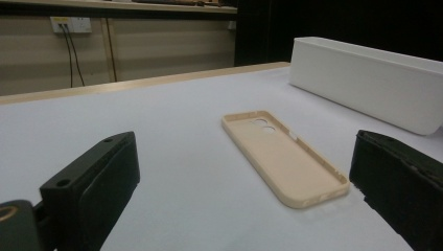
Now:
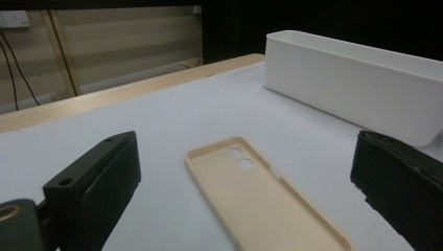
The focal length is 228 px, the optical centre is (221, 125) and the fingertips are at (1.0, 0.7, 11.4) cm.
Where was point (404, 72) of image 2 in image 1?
[409, 67]
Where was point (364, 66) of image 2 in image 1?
[374, 62]
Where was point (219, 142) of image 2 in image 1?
[249, 113]
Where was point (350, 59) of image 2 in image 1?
[363, 56]
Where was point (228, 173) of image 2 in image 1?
[255, 133]
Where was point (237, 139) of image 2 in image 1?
[263, 113]
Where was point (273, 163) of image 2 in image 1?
[291, 128]
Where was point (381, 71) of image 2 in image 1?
[389, 66]
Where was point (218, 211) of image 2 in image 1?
[250, 155]
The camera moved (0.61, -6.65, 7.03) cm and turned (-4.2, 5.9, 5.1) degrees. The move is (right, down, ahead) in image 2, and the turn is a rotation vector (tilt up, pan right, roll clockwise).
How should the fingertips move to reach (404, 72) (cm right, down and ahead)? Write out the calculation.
Match in image 1: (409, 67)
Lens distortion: small
Corrected for the turn = (409, 67) rotated by (4.2, -5.9, -5.1) degrees = (370, 39)
Parallax in x = 370 - 404 = -34 px
Pixels from centre = 370 - 221 = 149 px
Depth = (focal length * move right - pixels from centre * move ahead) / parallax = (228 * 0.61 - 149 * 7.03) / (-34) = (139.08 - 1047.47) / (-34) = -908.39 / (-34) = 26.7 cm
Right of the camera ≈ 21.7 cm
Down from the camera ≈ -6.3 cm
From the fingertips = (right, down, depth) - fingertips = (21.7, -6.3, 26.7) - (1.0, 0.7, 11.4) = (20.7, -7.0, 15.3) cm
Between the fingers? no
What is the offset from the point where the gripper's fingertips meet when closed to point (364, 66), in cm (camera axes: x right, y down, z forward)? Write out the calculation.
Match in image 1: (374, 62)
Lens distortion: small
Corrected for the turn = (374, 62) rotated by (4.2, -5.9, -5.1) degrees = (339, 36)
Parallax in y = 36 - 66 = -30 px
Pixels from centre = 36 - 125 = -89 px
Depth = (focal length * move down - pixels from centre * move ahead) / parallax = (228 * (-6.65) - (-89) * 7.03) / (-30) = (-1516.2 - (-625.67)) / (-30) = -890.53 / (-30) = 29.7 cm
Right of the camera = (x - centre x) * depth / focal length = (364 - 221) * 29.7 / 228 = 18.6 cm
Down from the camera = (y - centre y) * depth / focal length = (66 - 125) * 29.7 / 228 = -7.7 cm
From the fingertips = (right, down, depth) - fingertips = (18.6, -7.7, 29.7) - (1.0, 0.7, 11.4) = (17.6, -8.4, 18.3) cm
Between the fingers? no
